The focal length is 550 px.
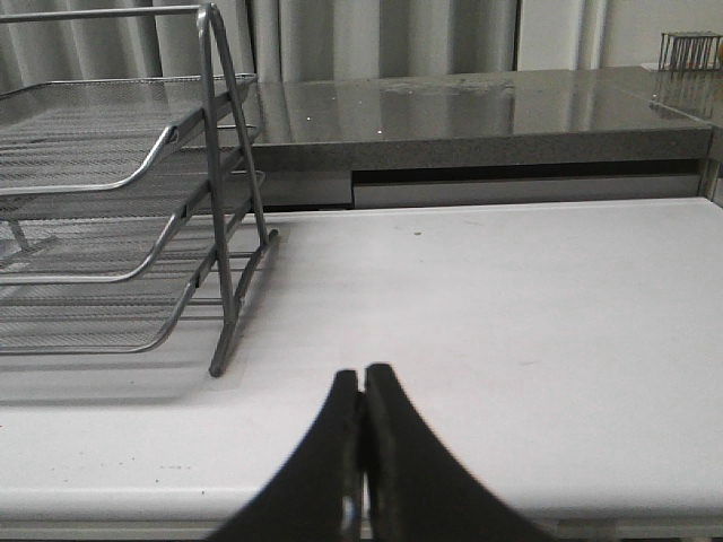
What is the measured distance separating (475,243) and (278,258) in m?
0.224

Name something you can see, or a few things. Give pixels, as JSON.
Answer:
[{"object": "rack", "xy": [125, 226]}]

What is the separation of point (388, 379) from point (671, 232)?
25.21 inches

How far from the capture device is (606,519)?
1.035 feet

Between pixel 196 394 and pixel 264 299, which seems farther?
pixel 264 299

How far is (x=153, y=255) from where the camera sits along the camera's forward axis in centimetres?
37.5

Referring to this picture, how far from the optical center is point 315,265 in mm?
599

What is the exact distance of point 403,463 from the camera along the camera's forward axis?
7.7 centimetres

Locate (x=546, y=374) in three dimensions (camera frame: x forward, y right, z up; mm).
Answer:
(414, 134, -86)

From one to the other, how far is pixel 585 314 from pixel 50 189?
0.428 meters

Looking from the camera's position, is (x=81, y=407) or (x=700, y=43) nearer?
(x=81, y=407)

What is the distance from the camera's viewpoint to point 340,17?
1246mm

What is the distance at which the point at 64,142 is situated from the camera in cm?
50.4

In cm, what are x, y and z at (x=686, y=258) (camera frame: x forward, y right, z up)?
(58.2, 33.4, 0.1)

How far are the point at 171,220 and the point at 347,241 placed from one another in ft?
0.947

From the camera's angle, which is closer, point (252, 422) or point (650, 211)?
point (252, 422)

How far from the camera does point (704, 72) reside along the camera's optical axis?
1.084m

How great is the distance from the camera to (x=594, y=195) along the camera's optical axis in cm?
72.3
